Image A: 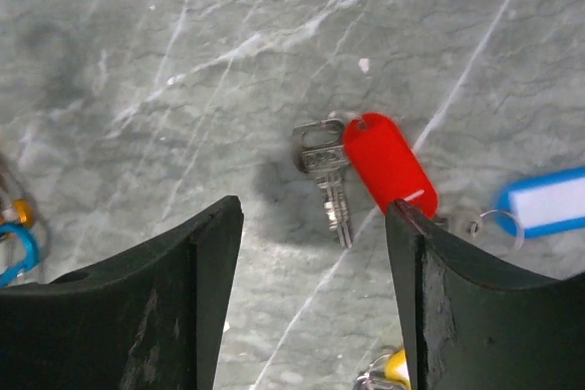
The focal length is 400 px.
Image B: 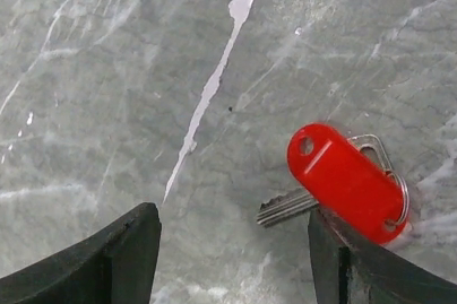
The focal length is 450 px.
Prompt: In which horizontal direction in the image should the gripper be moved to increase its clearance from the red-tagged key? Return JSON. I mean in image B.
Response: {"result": "left"}

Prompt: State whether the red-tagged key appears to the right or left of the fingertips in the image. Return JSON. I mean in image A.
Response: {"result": "right"}

